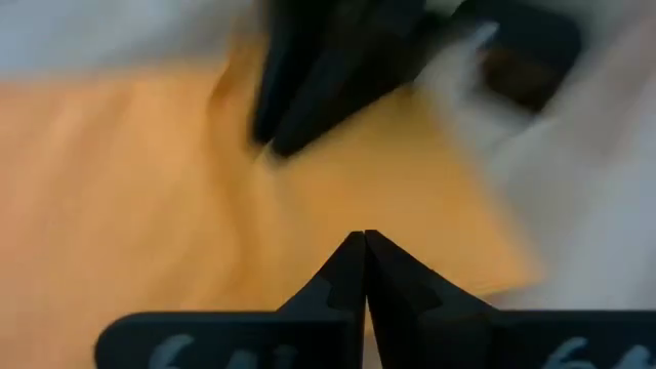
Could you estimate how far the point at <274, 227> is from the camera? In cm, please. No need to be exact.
The depth is 15 centimetres.
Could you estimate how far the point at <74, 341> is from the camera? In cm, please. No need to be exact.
The depth is 12 centimetres.
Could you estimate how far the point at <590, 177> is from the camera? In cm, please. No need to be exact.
The depth is 17 centimetres.
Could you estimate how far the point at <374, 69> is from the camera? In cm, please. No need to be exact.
The depth is 14 centimetres.
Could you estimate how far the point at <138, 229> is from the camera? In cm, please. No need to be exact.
The depth is 14 centimetres.
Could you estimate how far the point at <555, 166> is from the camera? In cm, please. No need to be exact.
The depth is 17 centimetres.
